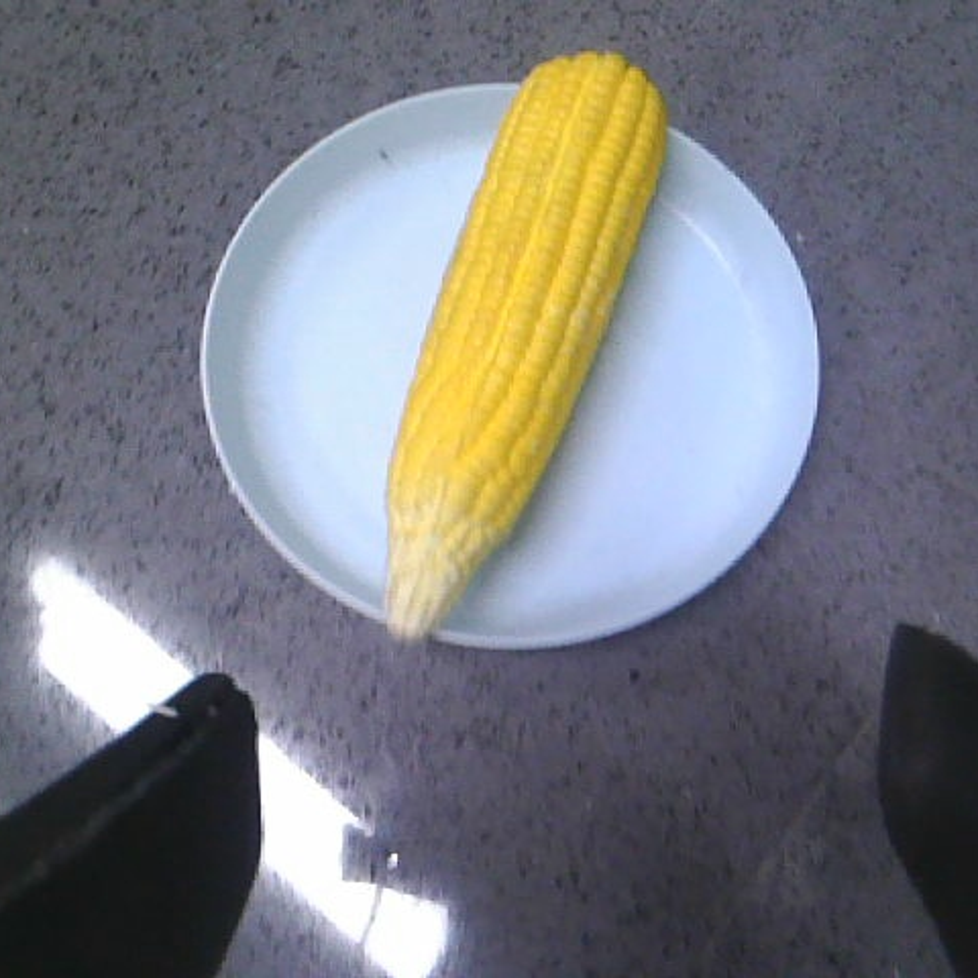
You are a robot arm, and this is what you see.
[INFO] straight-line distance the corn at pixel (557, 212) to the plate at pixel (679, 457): 8.4 cm.
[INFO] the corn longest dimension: 17.8 cm.
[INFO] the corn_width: 4.7 cm.
